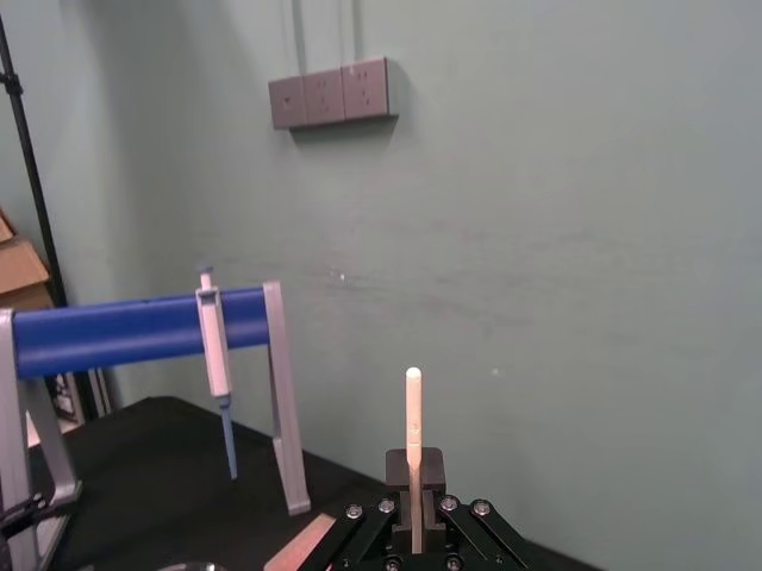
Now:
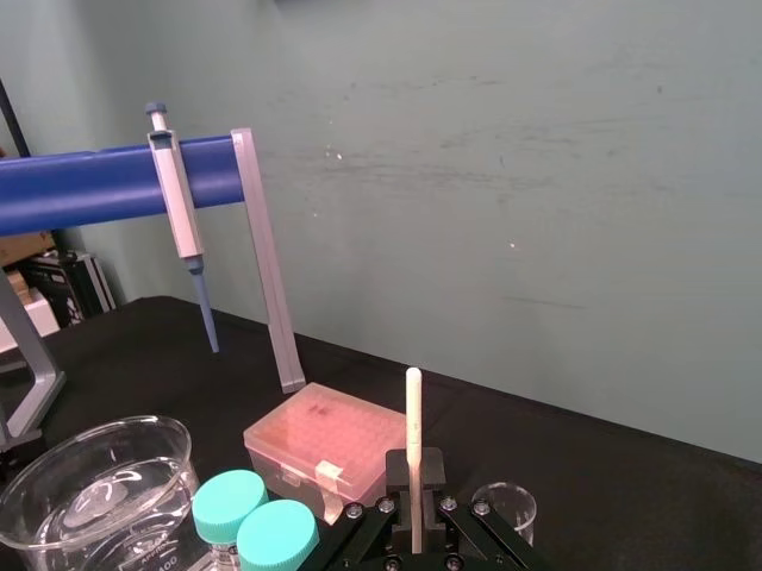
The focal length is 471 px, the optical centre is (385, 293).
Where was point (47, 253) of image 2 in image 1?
hidden
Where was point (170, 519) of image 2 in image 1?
out of view
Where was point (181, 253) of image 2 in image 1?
[214, 392]
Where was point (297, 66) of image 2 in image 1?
[309, 197]
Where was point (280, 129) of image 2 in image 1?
[289, 246]
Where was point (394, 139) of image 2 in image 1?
[392, 269]
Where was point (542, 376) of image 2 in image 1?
[520, 490]
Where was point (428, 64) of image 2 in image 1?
[425, 213]
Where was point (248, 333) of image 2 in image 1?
[251, 445]
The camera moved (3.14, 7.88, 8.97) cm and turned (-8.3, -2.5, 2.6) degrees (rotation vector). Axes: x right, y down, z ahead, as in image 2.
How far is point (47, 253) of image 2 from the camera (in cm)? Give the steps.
Match in image 1: hidden, so can't triangulate
Estimated depth ≈ 156.9 cm
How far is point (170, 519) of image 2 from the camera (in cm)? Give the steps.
Match in image 1: out of view, so can't triangulate
Estimated depth ≈ 24.8 cm
